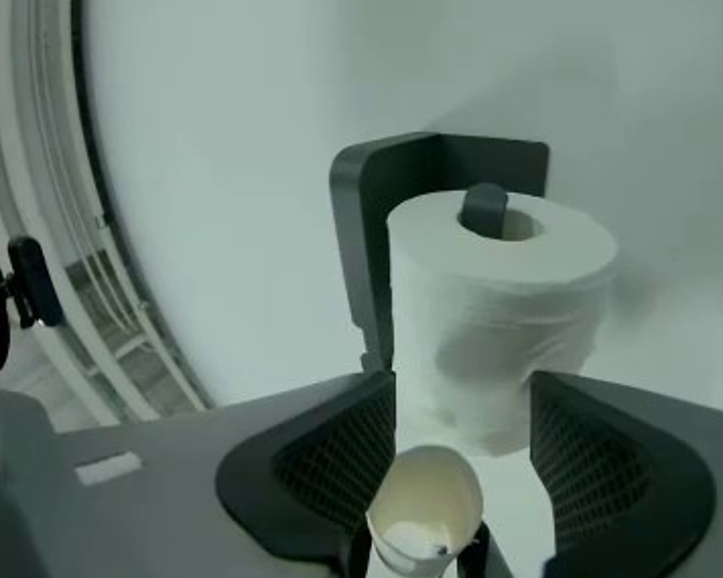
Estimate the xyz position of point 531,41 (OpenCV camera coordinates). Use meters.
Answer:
(0.078, -0.123, 0.104)

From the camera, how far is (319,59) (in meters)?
0.18

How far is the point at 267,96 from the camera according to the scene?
21.8 cm

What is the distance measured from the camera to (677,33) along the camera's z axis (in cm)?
6.0

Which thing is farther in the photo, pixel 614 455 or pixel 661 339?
pixel 661 339

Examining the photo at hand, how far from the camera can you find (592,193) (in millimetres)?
130

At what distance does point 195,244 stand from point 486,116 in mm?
370

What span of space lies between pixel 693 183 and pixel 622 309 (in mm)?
92

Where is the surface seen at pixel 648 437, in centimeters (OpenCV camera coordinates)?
(6.1, 3.9, 5.0)

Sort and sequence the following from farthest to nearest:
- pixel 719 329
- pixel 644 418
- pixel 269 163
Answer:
pixel 269 163, pixel 719 329, pixel 644 418

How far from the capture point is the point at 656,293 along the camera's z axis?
136 millimetres

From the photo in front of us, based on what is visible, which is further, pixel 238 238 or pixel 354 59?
pixel 238 238

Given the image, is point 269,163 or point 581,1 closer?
point 581,1

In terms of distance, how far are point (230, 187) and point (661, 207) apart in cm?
34.6

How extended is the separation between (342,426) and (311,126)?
0.20 meters

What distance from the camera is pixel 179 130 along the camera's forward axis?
0.30 m

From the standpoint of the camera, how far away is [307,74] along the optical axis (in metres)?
0.19

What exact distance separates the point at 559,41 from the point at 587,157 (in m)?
0.07

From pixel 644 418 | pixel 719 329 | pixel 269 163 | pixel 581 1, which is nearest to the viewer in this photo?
pixel 644 418

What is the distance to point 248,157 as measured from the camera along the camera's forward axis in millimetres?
257

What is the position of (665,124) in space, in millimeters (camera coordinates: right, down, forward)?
(149, -77, 88)

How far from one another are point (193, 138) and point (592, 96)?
13.87 inches

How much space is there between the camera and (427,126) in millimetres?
160
